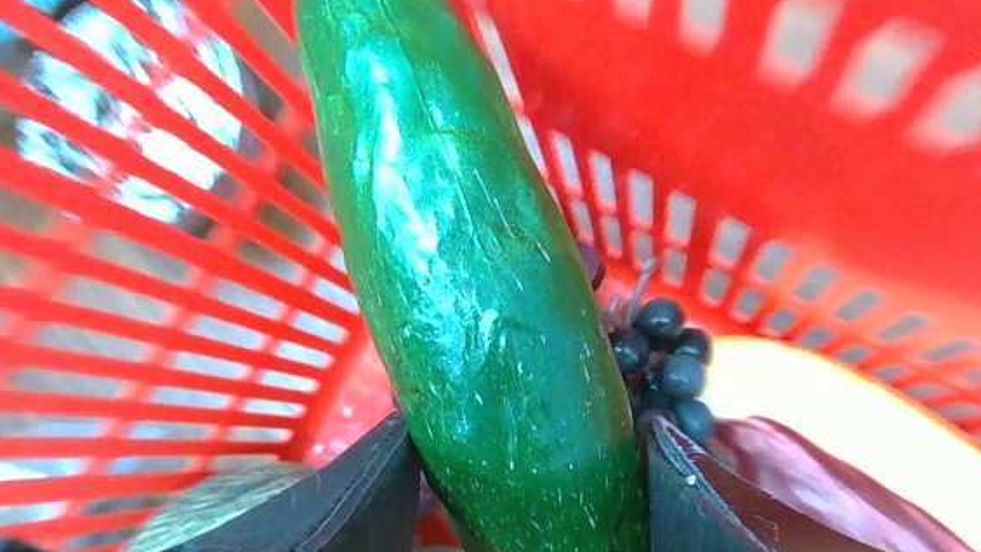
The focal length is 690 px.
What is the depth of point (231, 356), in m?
0.254
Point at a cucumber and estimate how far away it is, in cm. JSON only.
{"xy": [464, 266], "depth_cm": 11.4}
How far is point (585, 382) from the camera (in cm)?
12.0
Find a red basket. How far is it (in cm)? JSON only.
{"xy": [820, 113], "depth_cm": 14.6}
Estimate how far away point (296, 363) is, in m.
0.291
